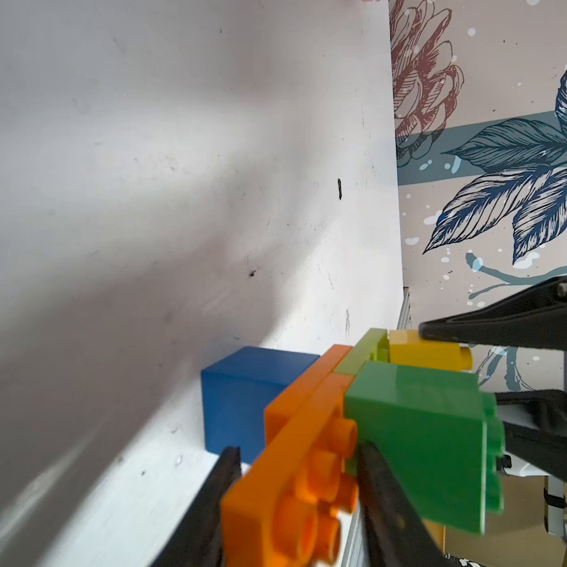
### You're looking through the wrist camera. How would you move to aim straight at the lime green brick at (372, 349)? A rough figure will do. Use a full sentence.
Lining up the fingers on the lime green brick at (372, 349) means moving them 3 centimeters to the right and 0 centimeters up.

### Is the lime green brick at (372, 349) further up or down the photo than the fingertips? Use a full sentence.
In the photo, the lime green brick at (372, 349) appears further up.

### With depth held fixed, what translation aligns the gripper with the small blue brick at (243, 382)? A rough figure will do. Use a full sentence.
Centering the claw on the small blue brick at (243, 382) means moving it 2 centimeters to the left and 0 centimeters up.

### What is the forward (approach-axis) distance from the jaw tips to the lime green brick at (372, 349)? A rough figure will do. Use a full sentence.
Along the gripper's pointing direction, the lime green brick at (372, 349) lies ahead of the fingertips by 4 centimeters.

